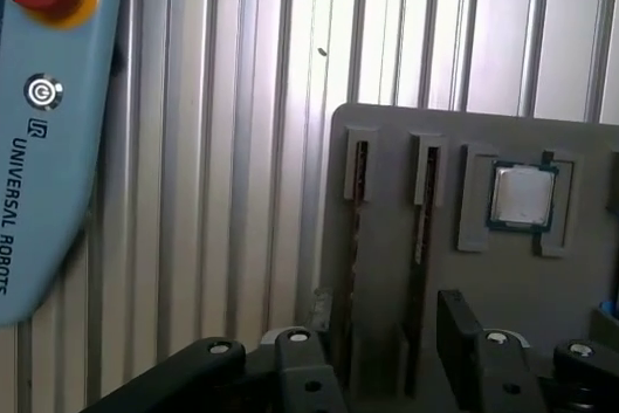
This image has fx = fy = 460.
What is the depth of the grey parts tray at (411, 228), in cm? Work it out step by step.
Physical size: about 17.1 cm
Edges: (324, 255), (617, 280)
Size in the image = sqrt((617 - 324)^2 + (280 - 255)^2) = 294 px
Depth = focal length * physical size / size in the image = 460 * 17.1 / 294 = 26.8 cm
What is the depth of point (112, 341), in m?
0.269
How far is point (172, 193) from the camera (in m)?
0.261
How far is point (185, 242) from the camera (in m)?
0.264
